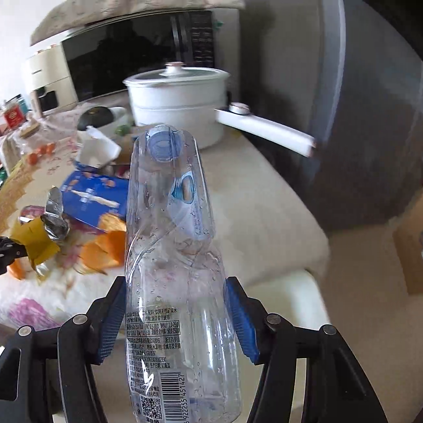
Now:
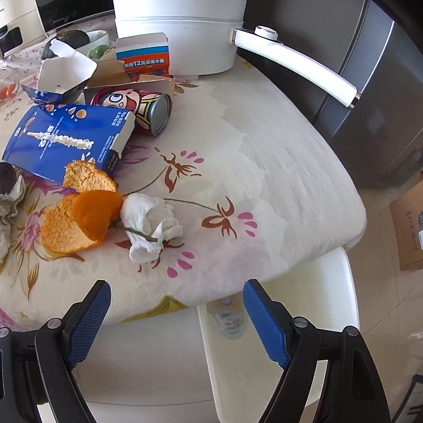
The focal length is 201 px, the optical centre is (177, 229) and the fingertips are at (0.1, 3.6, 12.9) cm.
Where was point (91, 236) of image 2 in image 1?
[115, 257]
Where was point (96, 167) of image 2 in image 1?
[120, 218]
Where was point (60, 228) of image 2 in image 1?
[93, 254]
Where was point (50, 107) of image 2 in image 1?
[88, 174]
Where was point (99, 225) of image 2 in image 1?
[120, 251]
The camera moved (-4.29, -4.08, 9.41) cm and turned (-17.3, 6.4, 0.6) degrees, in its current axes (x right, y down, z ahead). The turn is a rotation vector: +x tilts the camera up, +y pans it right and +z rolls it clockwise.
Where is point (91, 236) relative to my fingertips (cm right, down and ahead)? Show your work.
Same point in image 1: (115, 257)
Lens distortion: too large to triangulate
Depth ≈ 14.0 cm
Right of the camera ≈ -6.4 cm
Down from the camera ≈ 0.6 cm
From the fingertips = (right, down, depth) - fingertips = (-6.4, 0.6, 14.0) - (0.1, 3.6, 12.9) = (-6.5, -3.0, 1.1) cm
Between the fingers? no
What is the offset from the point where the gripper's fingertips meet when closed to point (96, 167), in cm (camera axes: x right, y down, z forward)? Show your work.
Same point in image 1: (120, 218)
Lens distortion: too large to triangulate
Depth ≈ 16.0 cm
Right of the camera ≈ -7.1 cm
Down from the camera ≈ -5.4 cm
From the fingertips = (right, down, depth) - fingertips = (-7.1, -5.4, 16.0) - (0.1, 3.6, 12.9) = (-7.2, -9.0, 3.1) cm
Between the fingers? no
